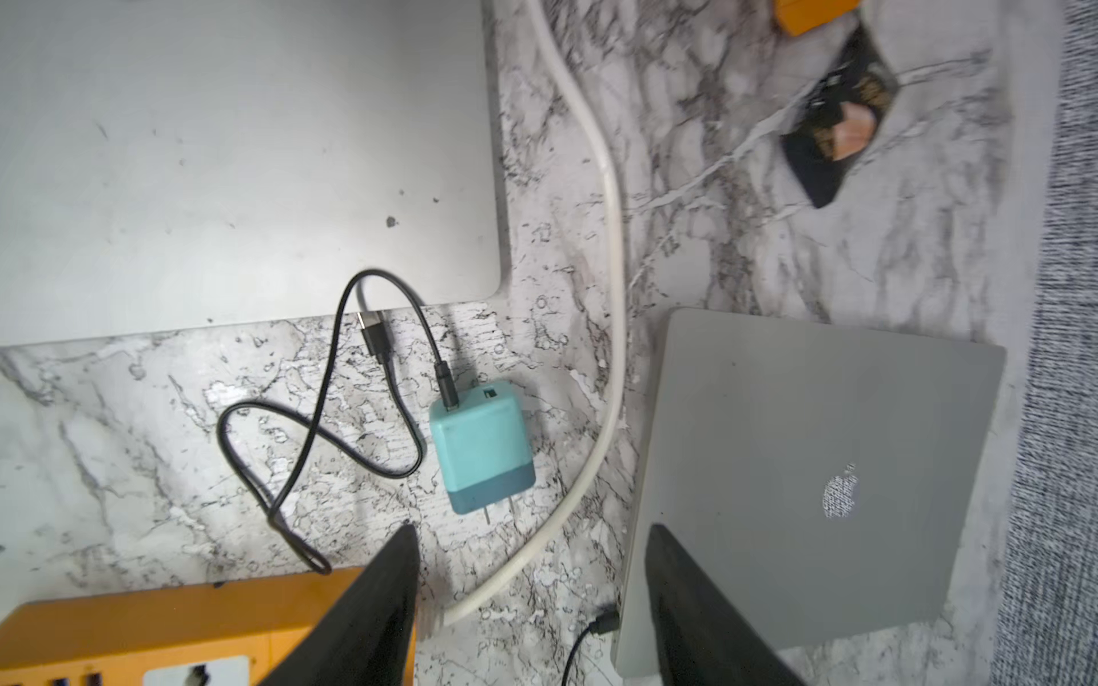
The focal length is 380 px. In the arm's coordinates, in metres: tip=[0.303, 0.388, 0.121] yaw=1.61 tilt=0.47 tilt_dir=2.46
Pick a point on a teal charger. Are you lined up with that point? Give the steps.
Teal charger: pixel (486, 461)
Going straight down, the gripper lands at: (481, 434)
Error right in the image ≈ 0.002 m
Error up in the image ≈ -0.012 m
Image right, in the arm's axes = (cos(yaw), sin(yaw)) = (cos(1.61), sin(1.61)) = (-0.039, 0.999)
Image up, in the arm's axes = (-sin(yaw), cos(yaw)) = (-0.999, -0.039)
Move = error right * image right + error up * image up = 0.002 * (-0.039, 0.999) + (-0.012) * (-0.999, -0.039) = (0.012, 0.002) m
Goal = tip + move = (0.303, 0.388) + (0.012, 0.002) = (0.315, 0.390) m
Distance to move = sqrt(0.012^2 + 0.002^2) = 0.012 m
Lined up (within 0.02 m)? 0.012 < 0.02, so yes
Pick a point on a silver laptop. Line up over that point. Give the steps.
Silver laptop: pixel (242, 151)
Going straight down, the gripper lands at: (481, 434)
Error right in the image ≈ -0.087 m
Error up in the image ≈ 0.107 m
Image right, in the arm's axes = (cos(yaw), sin(yaw)) = (cos(1.61), sin(1.61)) = (-0.039, 0.999)
Image up, in the arm's axes = (-sin(yaw), cos(yaw)) = (-0.999, -0.039)
Move = error right * image right + error up * image up = -0.087 * (-0.039, 0.999) + 0.107 * (-0.999, -0.039) = (-0.104, -0.091) m
Goal = tip + move = (0.303, 0.388) + (-0.104, -0.091) = (0.199, 0.297) m
Distance to move = sqrt((-0.104)^2 + (-0.091)^2) = 0.138 m
Lined up before the move (within 0.02 m)? 0.138 >= 0.02, so no
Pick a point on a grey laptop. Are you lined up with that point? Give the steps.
Grey laptop: pixel (806, 477)
Going straight down, the gripper lands at: (481, 434)
Error right in the image ≈ 0.220 m
Error up in the image ≈ -0.056 m
Image right, in the arm's axes = (cos(yaw), sin(yaw)) = (cos(1.61), sin(1.61)) = (-0.039, 0.999)
Image up, in the arm's axes = (-sin(yaw), cos(yaw)) = (-0.999, -0.039)
Move = error right * image right + error up * image up = 0.220 * (-0.039, 0.999) + (-0.056) * (-0.999, -0.039) = (0.047, 0.222) m
Goal = tip + move = (0.303, 0.388) + (0.047, 0.222) = (0.350, 0.610) m
Distance to move = sqrt(0.047^2 + 0.222^2) = 0.227 m
Lined up (within 0.02 m)? 0.227 >= 0.02, so no
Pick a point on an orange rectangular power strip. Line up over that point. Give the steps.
Orange rectangular power strip: pixel (82, 641)
Going straight down, the gripper lands at: (481, 434)
Error right in the image ≈ -0.149 m
Error up in the image ≈ -0.063 m
Image right, in the arm's axes = (cos(yaw), sin(yaw)) = (cos(1.61), sin(1.61)) = (-0.039, 0.999)
Image up, in the arm's axes = (-sin(yaw), cos(yaw)) = (-0.999, -0.039)
Move = error right * image right + error up * image up = -0.149 * (-0.039, 0.999) + (-0.063) * (-0.999, -0.039) = (0.069, -0.146) m
Goal = tip + move = (0.303, 0.388) + (0.069, -0.146) = (0.372, 0.242) m
Distance to move = sqrt(0.069^2 + (-0.146)^2) = 0.161 m
Lined up before the move (within 0.02 m)? 0.161 >= 0.02, so no
